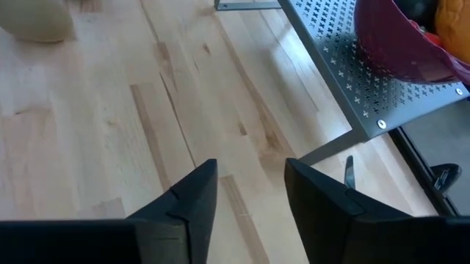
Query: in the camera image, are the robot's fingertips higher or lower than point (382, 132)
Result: lower
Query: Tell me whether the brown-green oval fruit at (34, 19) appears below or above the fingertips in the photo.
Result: above
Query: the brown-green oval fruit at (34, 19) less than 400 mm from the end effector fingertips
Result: yep
